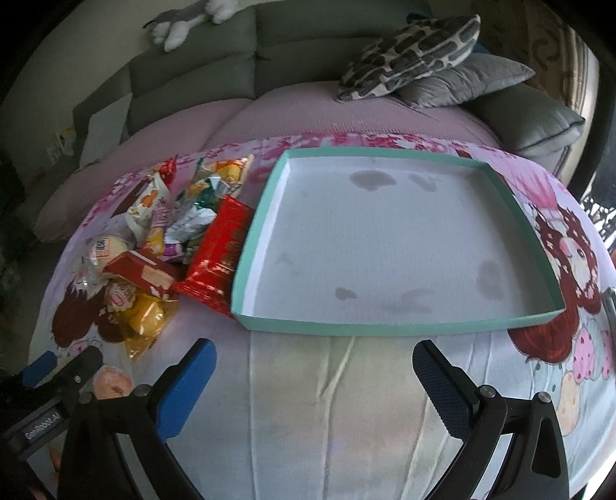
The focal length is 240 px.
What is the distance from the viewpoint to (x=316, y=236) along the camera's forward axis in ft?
0.75

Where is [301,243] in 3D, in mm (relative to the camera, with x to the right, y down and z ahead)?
(-11, -26, 227)

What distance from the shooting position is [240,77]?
714mm

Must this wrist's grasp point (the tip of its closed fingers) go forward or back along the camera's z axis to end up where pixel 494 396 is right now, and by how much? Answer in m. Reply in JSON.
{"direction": "back", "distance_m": 0.073}

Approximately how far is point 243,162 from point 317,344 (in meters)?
0.25

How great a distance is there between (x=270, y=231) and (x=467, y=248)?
20.4cm

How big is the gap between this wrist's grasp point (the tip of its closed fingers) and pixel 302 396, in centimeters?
5.7

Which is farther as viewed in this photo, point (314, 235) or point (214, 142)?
point (214, 142)

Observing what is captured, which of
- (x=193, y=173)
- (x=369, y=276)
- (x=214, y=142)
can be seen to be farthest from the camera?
(x=214, y=142)

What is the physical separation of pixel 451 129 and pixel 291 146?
34.5 cm

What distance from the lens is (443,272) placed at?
0.625 feet

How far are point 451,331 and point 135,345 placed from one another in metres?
0.28

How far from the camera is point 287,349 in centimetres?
17.3

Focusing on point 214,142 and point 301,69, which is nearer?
point 214,142

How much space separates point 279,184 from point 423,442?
0.30 metres

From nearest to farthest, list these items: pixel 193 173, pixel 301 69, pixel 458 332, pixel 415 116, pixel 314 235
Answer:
1. pixel 458 332
2. pixel 314 235
3. pixel 193 173
4. pixel 415 116
5. pixel 301 69

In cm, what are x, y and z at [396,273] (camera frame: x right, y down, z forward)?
(7.3, 0.2, 19.6)

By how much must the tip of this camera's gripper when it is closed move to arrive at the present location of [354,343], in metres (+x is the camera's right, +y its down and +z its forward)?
(0.030, 0.018, 0.040)

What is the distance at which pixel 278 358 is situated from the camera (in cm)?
17.0

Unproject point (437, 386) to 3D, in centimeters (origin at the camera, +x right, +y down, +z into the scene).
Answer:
(5.1, 4.7, 7.9)

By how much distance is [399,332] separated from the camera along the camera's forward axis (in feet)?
0.52

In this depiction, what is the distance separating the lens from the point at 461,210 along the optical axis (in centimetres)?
23.2

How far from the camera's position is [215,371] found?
0.549 feet

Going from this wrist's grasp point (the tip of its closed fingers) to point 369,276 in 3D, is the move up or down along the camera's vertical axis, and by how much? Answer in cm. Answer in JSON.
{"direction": "up", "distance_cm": 3.2}

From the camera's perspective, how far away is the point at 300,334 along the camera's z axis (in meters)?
0.18

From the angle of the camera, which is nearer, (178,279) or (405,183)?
(178,279)
